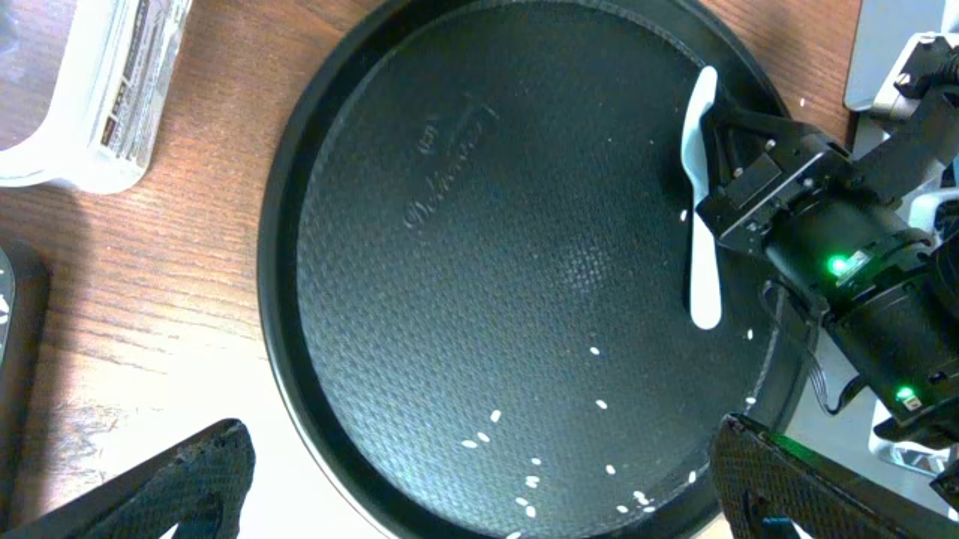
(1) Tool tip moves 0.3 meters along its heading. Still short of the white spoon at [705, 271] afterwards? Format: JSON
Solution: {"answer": false}
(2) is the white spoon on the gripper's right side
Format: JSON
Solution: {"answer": true}
